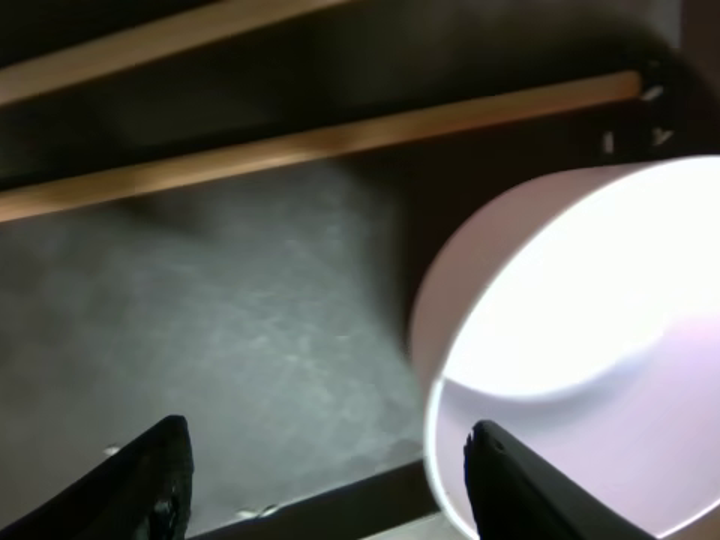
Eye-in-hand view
Would you say the white bowl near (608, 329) is less than 200 millimetres from the gripper's fingertips?

yes

